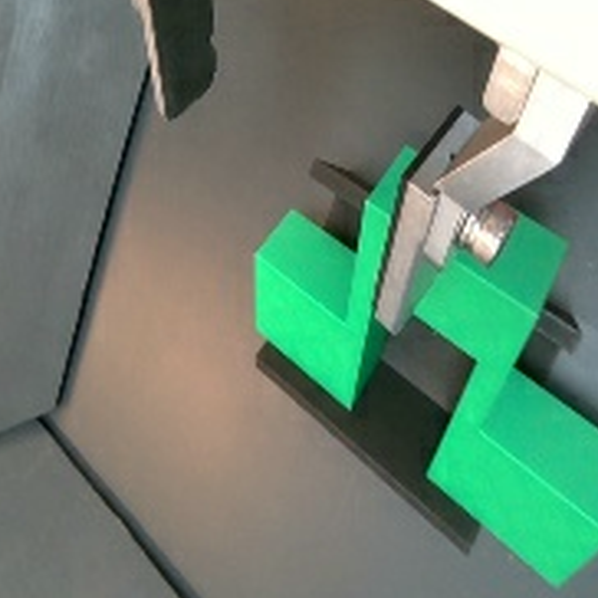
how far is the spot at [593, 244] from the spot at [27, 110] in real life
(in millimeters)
~319 mm

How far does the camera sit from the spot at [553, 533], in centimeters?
I'd say 20.6 cm.

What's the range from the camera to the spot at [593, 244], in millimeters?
I'd say 237 mm.

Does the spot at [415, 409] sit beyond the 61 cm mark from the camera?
No

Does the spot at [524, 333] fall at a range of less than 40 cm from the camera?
Yes

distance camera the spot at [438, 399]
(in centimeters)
Close to 26.1 cm.

